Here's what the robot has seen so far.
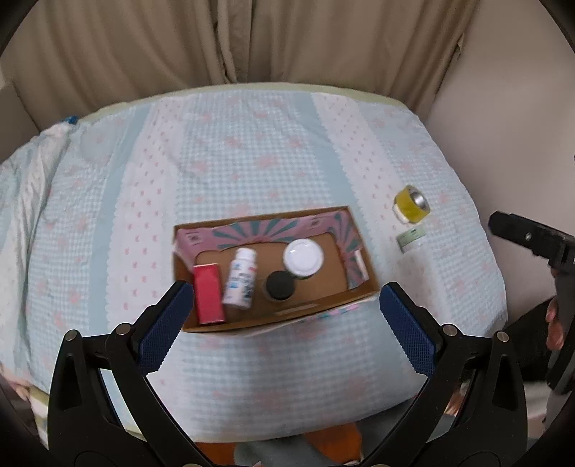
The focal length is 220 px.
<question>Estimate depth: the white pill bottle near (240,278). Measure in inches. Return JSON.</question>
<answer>{"result_in": 15}</answer>
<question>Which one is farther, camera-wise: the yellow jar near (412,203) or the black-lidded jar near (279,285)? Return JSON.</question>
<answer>{"result": "yellow jar"}</answer>
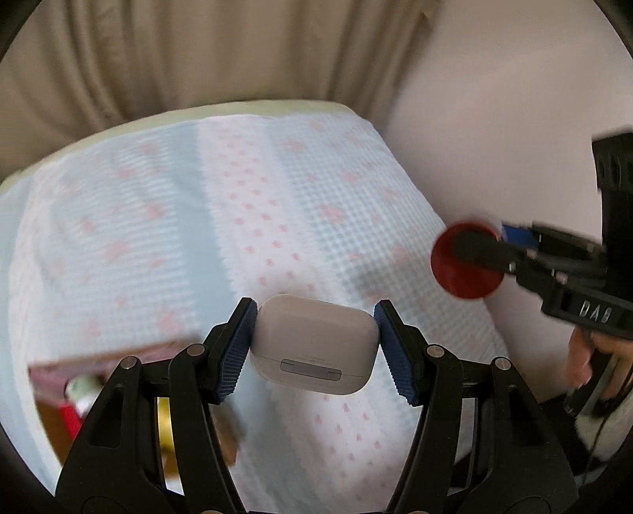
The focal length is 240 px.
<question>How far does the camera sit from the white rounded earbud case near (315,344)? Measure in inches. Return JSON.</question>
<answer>{"result_in": 4}</answer>
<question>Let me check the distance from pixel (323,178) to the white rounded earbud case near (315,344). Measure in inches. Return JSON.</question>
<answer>{"result_in": 20}</answer>
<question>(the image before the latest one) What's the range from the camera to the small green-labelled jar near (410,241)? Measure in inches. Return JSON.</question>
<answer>{"result_in": 20}</answer>
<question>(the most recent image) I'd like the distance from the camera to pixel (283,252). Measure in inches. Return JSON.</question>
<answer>{"result_in": 18}</answer>
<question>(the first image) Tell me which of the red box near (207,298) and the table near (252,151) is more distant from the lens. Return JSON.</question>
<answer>{"result": "table"}</answer>
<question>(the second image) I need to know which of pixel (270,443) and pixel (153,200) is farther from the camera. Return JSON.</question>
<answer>{"result": "pixel (153,200)"}</answer>
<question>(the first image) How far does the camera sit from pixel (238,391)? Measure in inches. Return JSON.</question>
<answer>{"result_in": 13}</answer>
